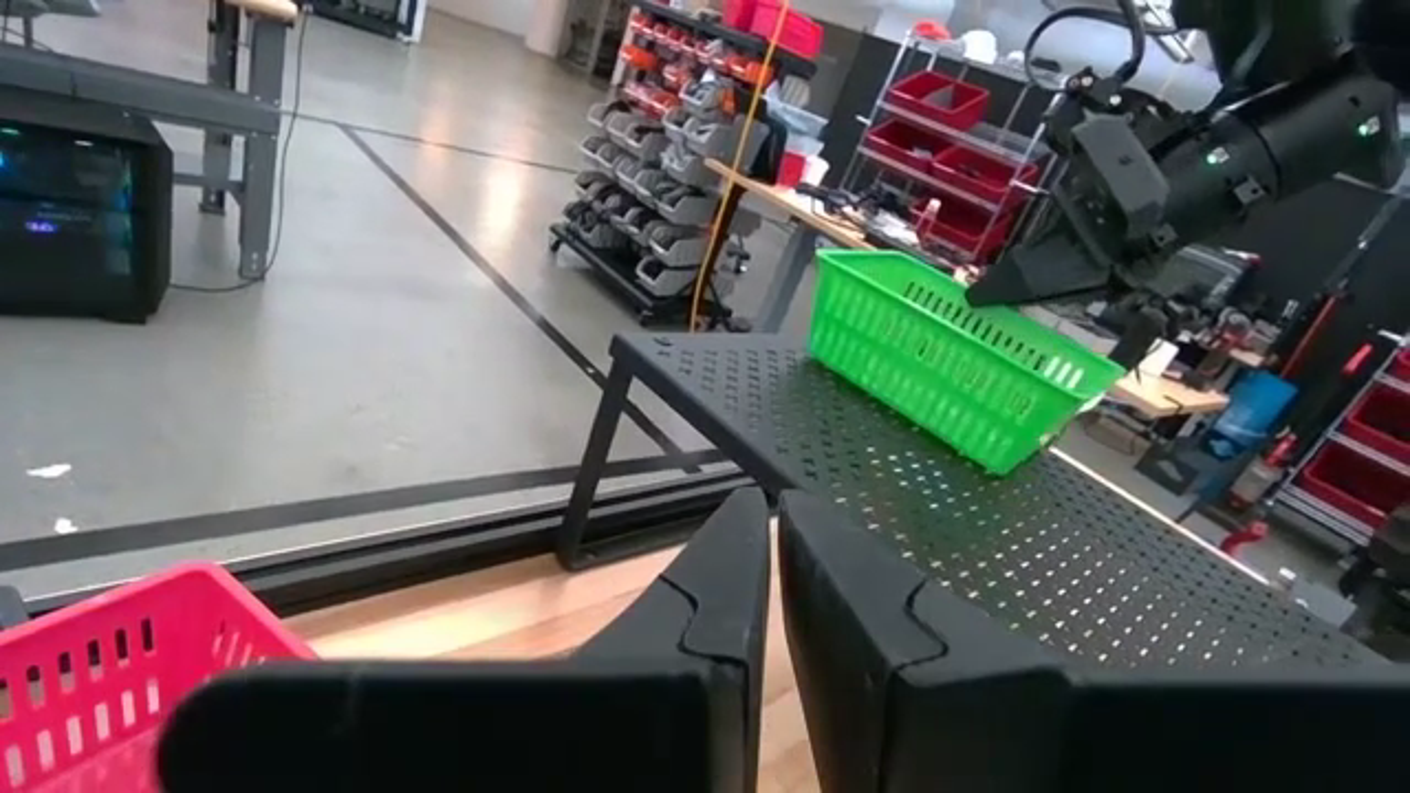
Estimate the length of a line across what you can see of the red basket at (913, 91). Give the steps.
Physical size ≈ 63.0 cm
Edges: (899, 83), (984, 114)
Apparent size = sqrt((984 - 899)^2 + (114 - 83)^2) = 90 px
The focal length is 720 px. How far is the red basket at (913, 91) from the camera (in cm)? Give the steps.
Depth = focal length * physical size / apparent size = 720 * 63.0 / 90 = 504.0 cm
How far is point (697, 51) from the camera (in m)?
2.913
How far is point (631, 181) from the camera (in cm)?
318.7
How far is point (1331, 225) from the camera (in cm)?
334.5
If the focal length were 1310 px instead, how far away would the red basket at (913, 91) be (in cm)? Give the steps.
Depth = focal length * physical size / apparent size = 1310 * 63.0 / 90 = 917.0 cm
